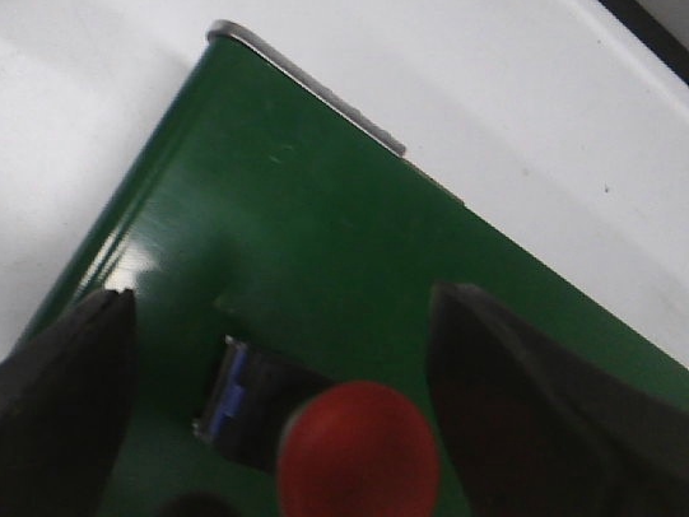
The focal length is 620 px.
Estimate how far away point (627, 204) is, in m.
0.360
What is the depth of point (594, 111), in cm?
35.8
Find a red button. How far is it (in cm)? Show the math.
Location: (359, 452)
Edges: (283, 448), (434, 448)
Size in pixels = 434 - 283 = 151 px
Real size ≈ 3.4 cm
Distance = focal length × real size / size in pixels = 620 × 3.4 / 151 = 14.0 cm
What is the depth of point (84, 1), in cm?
26.2
